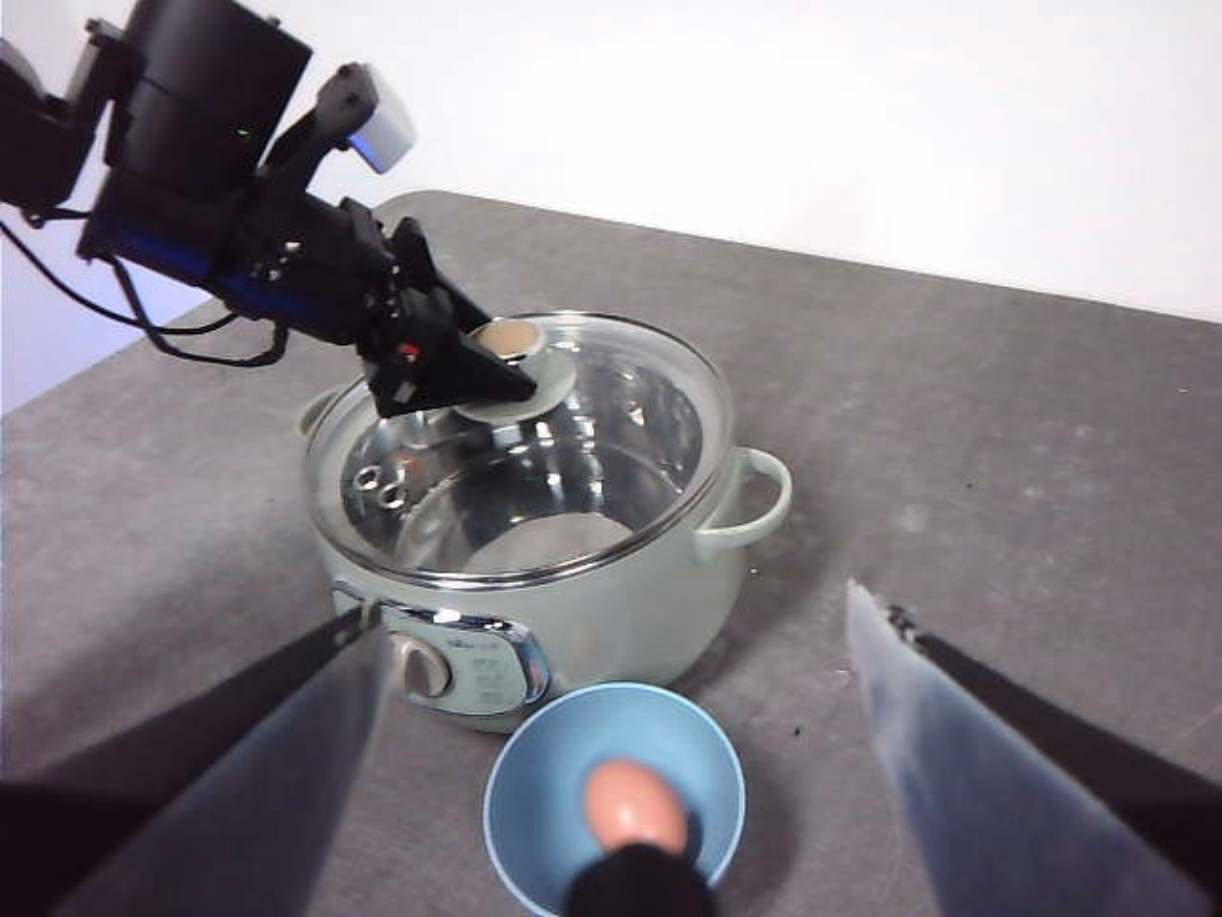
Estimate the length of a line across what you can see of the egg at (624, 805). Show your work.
Physical size ≈ 4.8 cm
Endpoints: (582, 804), (682, 807)
Size in the image = √((682 - 582)² + (807 - 804)²) = 100 px
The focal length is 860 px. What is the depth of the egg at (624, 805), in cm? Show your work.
Distance = focal length · physical size / size in the image = 860 · 4.8 / 100 = 41.3 cm
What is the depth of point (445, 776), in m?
0.468
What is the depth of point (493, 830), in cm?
39.4
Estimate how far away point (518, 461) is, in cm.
55.0
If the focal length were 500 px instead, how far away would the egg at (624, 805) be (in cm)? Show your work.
Distance = focal length · physical size / size in the image = 500 · 4.8 / 100 = 24.0 cm
